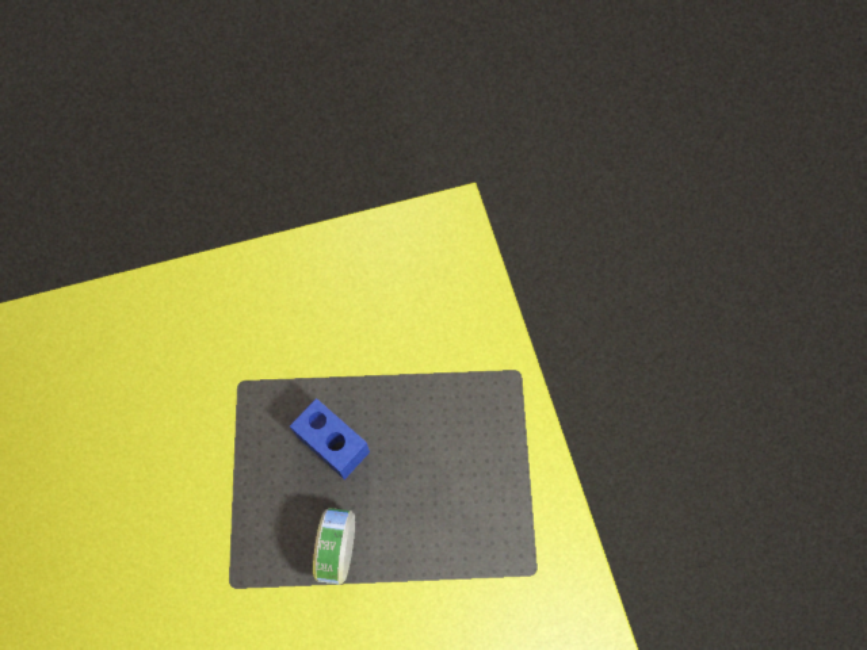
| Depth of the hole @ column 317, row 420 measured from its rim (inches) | 0.8 inches |
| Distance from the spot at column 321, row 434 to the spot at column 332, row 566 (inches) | 6.4 inches |
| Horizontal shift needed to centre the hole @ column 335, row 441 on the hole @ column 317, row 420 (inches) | 1.4 inches |
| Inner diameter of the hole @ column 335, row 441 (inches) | 0.9 inches |
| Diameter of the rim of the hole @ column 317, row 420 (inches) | 0.9 inches |
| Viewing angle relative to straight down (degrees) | 21 deg |
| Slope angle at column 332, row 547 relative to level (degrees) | 9 deg |
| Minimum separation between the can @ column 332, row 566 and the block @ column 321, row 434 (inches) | 1.7 inches |
